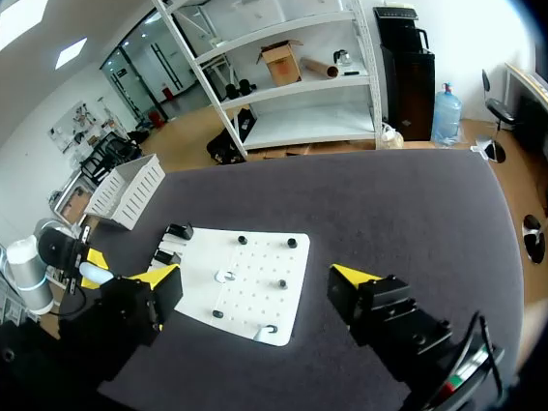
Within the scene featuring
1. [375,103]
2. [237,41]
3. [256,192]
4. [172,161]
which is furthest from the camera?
[172,161]

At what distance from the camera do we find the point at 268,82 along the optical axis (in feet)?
4.472

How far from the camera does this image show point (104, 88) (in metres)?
2.807

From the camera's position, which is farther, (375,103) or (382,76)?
(382,76)

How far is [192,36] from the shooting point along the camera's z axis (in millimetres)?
2262

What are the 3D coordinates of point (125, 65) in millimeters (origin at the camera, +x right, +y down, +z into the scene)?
(-3077, -2938, 2646)

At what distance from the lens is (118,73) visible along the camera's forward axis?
8.275ft

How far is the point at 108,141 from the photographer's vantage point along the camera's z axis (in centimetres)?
227.4

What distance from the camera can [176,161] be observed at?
2.348m

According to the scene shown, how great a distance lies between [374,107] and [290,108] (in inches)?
35.77

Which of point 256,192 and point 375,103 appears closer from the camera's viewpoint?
point 256,192

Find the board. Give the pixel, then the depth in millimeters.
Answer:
[278, 306], 237 millimeters

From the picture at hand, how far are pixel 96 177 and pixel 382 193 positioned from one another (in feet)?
11.057

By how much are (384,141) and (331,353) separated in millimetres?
1420

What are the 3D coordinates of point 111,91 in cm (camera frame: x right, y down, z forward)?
(-365.0, -257.9, 297.9)

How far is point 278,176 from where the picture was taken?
1.308 ft

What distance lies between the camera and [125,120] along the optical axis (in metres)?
3.573

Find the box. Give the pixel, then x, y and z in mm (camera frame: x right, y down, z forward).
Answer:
(129,190), at (-386, -38, 450)

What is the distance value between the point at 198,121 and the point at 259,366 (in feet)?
11.319
